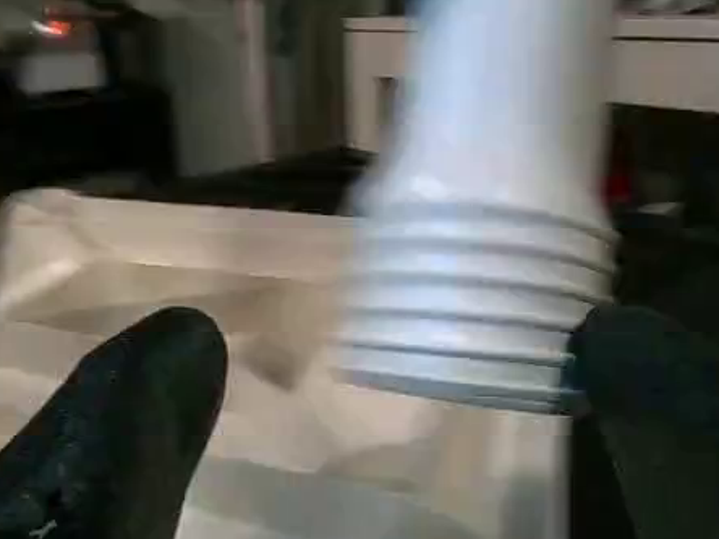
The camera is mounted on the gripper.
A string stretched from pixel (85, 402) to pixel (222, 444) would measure 225 mm.
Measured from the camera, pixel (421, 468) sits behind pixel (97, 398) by 192 mm.
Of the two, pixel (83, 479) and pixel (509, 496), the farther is pixel (509, 496).
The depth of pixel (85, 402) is 70 mm.
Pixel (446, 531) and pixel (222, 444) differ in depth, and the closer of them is pixel (446, 531).
